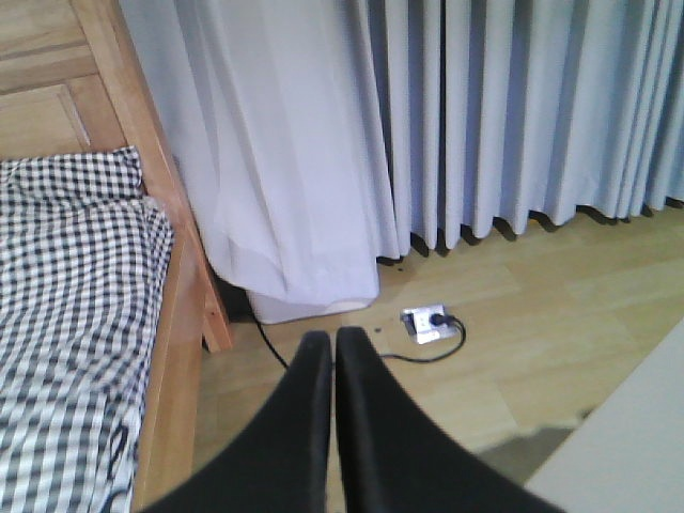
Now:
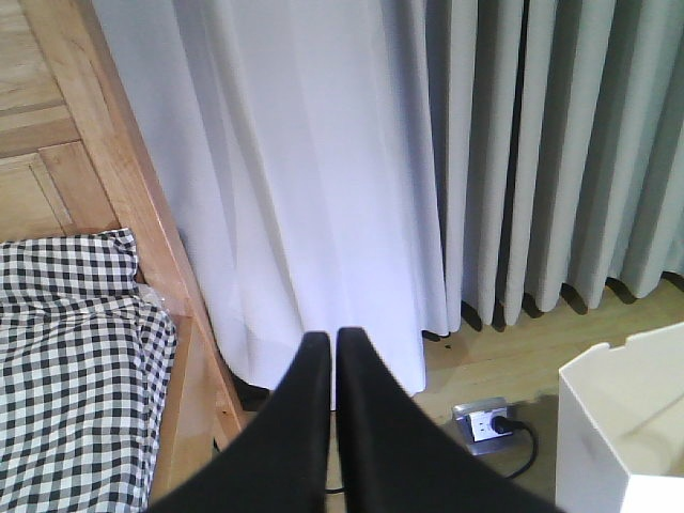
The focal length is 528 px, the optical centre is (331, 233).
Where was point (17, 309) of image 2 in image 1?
[50, 205]
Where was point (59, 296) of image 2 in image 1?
[81, 197]
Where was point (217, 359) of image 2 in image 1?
[205, 265]
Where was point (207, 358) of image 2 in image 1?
[197, 262]
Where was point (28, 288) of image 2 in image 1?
[57, 190]
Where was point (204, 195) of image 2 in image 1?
[192, 127]
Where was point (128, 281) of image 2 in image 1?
[135, 189]
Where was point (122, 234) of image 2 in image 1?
[129, 151]
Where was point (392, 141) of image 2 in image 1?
[342, 82]
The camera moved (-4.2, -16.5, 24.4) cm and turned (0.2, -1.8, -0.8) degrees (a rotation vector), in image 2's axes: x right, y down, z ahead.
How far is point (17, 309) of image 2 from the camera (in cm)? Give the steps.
Match in image 1: (50, 205)
Lens distortion: small
Corrected for the turn = (50, 205) rotated by (-0.2, 1.8, 0.8) degrees = (71, 204)
Disparity in y = 204 - 309 = -105 px
Pixels from centre = 204 - 233 = -29 px
Depth = (focal length × move down - pixels from centre × move ahead) / disparity = (528 × (-16.5) - (-29) × 24.4) / (-105) = (-8712 - (-707.6)) / (-105) = -8004.4 / (-105) = 76.2 cm
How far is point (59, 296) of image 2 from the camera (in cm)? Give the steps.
Match in image 1: (81, 197)
Lens distortion: small
Corrected for the turn = (81, 197) rotated by (-0.2, 1.8, 0.8) degrees = (102, 196)
Disparity in y = 196 - 296 = -100 px
Pixels from centre = 196 - 233 = -37 px
Depth = (focal length × move down - pixels from centre × move ahead) / disparity = (528 × (-16.5) - (-37) × 24.4) / (-100) = (-8712 - (-902.8)) / (-100) = -7809.2 / (-100) = 78.1 cm
